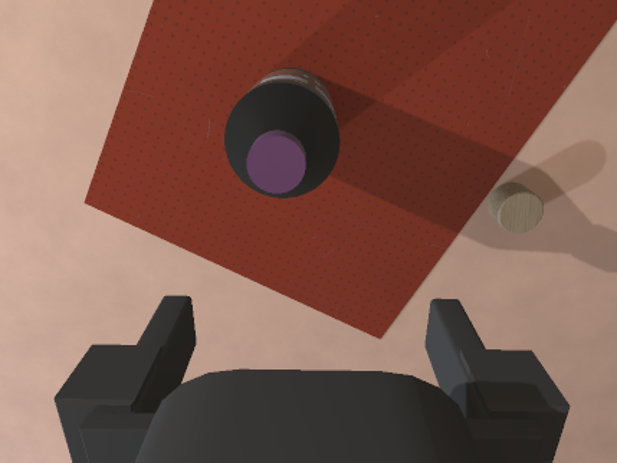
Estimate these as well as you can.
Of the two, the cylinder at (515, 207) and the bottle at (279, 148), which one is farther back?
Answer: The cylinder, I'd say.
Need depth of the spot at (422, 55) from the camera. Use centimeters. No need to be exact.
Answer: About 36 cm.
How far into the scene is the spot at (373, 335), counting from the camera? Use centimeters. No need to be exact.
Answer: About 47 cm.
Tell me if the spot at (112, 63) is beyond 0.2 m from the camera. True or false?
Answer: true
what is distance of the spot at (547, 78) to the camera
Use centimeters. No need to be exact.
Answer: 37 cm or so.
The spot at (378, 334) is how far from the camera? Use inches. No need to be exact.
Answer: It's roughly 18 in from the lens.
